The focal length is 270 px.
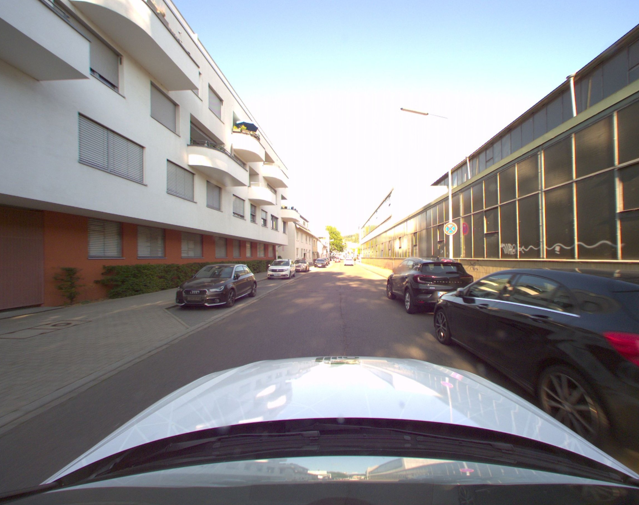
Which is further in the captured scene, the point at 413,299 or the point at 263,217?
the point at 263,217

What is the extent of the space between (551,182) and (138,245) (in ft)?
52.9

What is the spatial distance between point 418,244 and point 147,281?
16.4 metres

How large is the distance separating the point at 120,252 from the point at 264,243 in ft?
57.8

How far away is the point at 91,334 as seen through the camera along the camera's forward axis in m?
6.01

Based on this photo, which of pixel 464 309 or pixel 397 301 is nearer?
pixel 464 309

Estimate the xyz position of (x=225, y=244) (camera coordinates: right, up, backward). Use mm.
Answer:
(-7413, 589, -21797)

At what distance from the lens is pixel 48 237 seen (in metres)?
9.29

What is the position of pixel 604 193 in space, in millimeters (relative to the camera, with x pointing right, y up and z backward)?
(6202, 1272, -5516)

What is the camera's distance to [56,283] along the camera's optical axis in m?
9.48

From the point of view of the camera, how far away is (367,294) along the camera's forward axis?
11150mm

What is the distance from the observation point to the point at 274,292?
1320cm

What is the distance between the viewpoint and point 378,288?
1322 centimetres

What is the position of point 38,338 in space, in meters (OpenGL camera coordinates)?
(-5.64, -1.72, -5.71)

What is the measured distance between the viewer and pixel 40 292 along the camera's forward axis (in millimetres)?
9041

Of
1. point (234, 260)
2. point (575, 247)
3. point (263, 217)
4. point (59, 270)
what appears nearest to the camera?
point (575, 247)

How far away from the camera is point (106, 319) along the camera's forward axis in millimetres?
7422

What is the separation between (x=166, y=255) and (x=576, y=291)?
53.5 feet

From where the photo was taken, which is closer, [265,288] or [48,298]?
[48,298]

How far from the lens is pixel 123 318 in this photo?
7427 mm

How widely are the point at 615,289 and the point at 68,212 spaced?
13045 mm

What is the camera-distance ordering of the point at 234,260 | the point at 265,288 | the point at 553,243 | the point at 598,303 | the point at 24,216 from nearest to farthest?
the point at 598,303 < the point at 553,243 < the point at 24,216 < the point at 265,288 < the point at 234,260

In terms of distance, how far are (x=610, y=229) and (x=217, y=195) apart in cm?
1790
